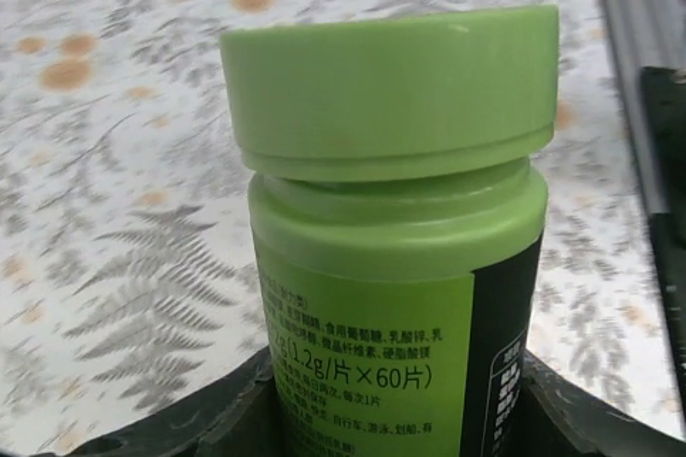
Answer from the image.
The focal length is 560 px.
(1) how wide would u say the green cap near (445,94) is
Use mm.
Solution: 18 millimeters
(2) Give the true size of the green cap near (445,94) along its longest axis. Use mm.
Solution: 45 millimeters
(3) I want to know how far the green bottle near (388,134) is from the camera. Use mm.
Solution: 66 millimeters
(4) Give the depth of the green cap near (445,94) relative to the camera. Use mm.
Solution: 65 millimeters
